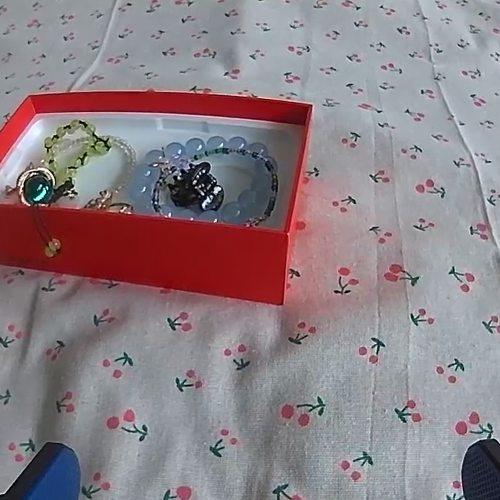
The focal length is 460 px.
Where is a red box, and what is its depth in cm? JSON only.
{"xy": [160, 252], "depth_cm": 20.3}
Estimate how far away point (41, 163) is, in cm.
22.9
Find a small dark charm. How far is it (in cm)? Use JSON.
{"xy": [197, 192], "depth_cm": 20.7}
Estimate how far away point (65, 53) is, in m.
0.34
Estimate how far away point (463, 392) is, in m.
0.20
